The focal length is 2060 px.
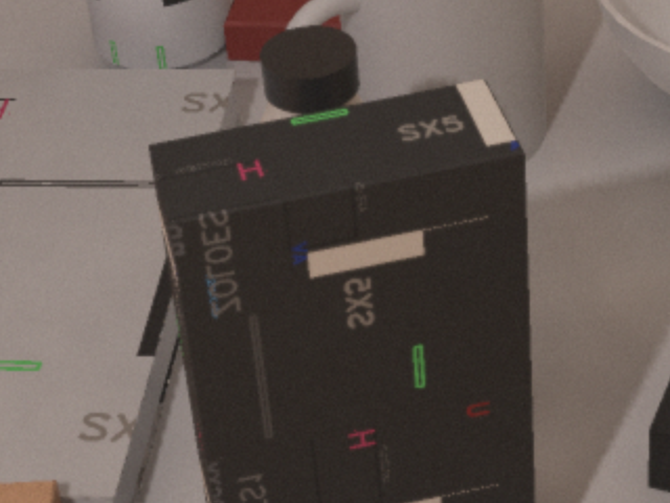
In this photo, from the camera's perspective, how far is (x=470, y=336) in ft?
1.921

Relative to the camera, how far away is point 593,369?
73.2cm

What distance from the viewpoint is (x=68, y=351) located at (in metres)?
0.725

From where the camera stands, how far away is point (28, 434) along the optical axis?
2.273 ft

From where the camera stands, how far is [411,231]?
558 mm

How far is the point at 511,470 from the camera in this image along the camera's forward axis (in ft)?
2.040

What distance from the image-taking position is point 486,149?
55.2 centimetres

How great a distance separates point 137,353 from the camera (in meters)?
0.722

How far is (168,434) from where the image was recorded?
72.2 centimetres
